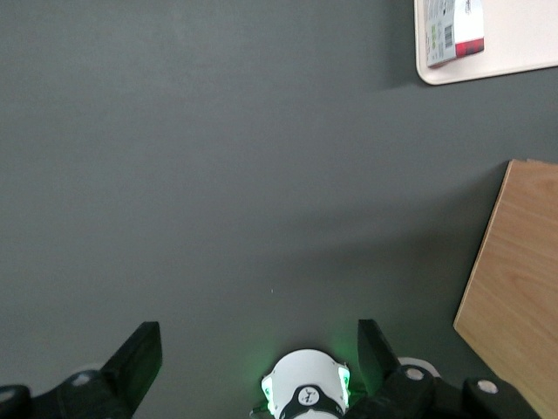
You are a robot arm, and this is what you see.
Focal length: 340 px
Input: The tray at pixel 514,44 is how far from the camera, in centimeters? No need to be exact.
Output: 56 cm
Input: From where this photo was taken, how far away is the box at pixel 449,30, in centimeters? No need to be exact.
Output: 49 cm
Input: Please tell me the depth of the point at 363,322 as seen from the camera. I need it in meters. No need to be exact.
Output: 0.15 m
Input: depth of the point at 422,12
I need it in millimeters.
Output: 539 mm
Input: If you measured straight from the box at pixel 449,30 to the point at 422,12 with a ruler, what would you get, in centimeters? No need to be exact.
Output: 8 cm
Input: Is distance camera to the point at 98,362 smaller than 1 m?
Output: Yes
